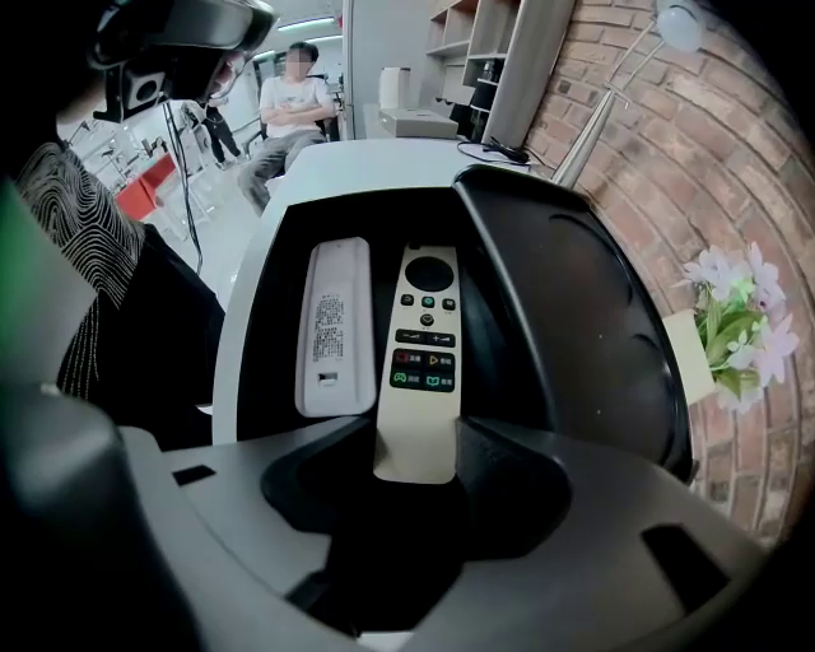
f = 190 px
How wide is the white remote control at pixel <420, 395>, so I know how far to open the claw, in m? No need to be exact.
0.04 m

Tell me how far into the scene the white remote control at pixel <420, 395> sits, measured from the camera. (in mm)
101 mm

